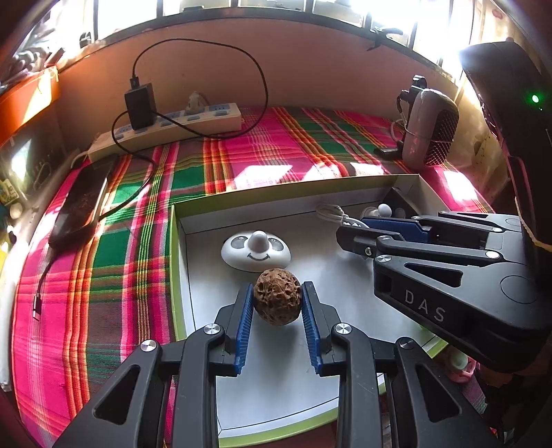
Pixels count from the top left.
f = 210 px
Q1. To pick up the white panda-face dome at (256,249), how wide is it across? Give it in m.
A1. Something like 0.025 m.

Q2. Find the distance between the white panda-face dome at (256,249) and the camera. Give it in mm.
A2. The camera is 129 mm from the white panda-face dome at (256,249).

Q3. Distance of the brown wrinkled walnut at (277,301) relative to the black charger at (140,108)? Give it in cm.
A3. Somewhere around 32.0 cm.

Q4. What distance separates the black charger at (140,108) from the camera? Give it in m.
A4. Approximately 0.224 m.

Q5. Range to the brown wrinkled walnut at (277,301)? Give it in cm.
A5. That's 10.4 cm.

